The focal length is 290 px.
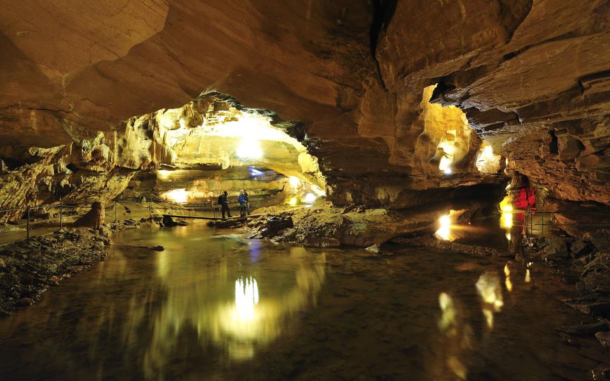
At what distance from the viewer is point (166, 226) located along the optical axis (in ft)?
49.2

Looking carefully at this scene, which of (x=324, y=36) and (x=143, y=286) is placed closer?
(x=143, y=286)

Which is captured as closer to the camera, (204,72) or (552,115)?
(204,72)

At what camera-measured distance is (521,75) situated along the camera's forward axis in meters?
5.07

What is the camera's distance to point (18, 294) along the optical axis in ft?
14.9

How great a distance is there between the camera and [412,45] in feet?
18.6

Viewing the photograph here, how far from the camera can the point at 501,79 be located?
529 cm

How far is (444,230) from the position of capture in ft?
42.1

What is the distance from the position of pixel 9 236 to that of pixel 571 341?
11.3 meters

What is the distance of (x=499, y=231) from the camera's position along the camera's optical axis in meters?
12.4

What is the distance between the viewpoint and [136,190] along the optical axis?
20.2 m

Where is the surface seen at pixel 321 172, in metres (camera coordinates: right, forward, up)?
(0.65, 11.07, 0.70)

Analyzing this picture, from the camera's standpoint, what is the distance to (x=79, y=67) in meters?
3.48

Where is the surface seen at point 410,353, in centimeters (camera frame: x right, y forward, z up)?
(117, 321, -182)

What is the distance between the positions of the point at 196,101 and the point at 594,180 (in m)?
12.0

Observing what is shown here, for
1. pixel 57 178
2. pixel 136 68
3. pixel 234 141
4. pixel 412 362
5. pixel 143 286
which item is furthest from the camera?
pixel 234 141

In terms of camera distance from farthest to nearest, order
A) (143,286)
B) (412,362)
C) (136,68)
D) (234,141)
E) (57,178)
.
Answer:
(234,141), (57,178), (143,286), (136,68), (412,362)

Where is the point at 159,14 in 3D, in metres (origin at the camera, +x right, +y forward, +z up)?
(-1.84, 3.64, 2.22)

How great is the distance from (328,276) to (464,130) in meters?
8.64

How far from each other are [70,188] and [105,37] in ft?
30.5

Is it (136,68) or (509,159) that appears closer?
(136,68)

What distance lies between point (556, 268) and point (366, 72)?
6.33 m

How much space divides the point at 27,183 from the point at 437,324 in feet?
35.9
